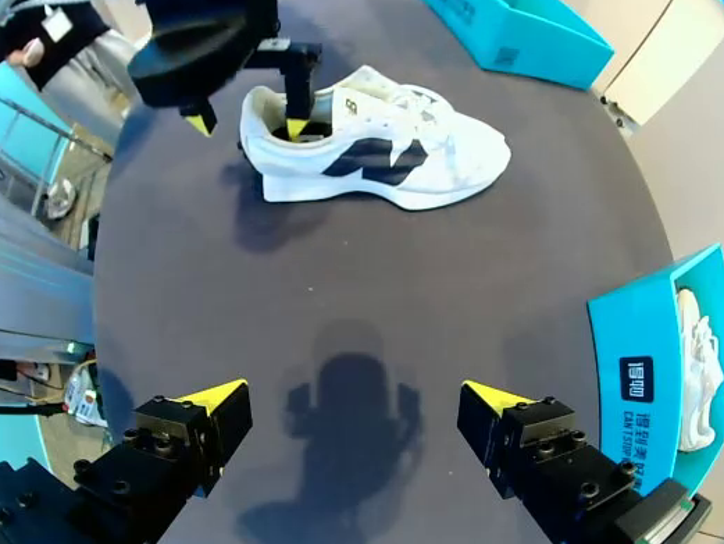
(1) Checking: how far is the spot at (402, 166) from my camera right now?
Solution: That's 11 inches.
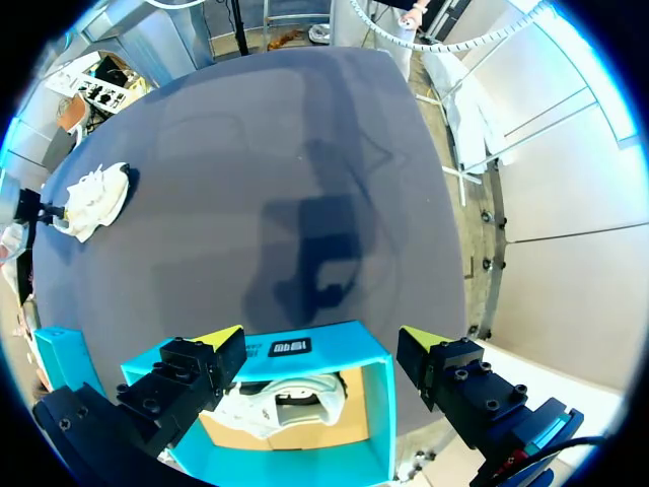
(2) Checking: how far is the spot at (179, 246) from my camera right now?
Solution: That's 13 inches.
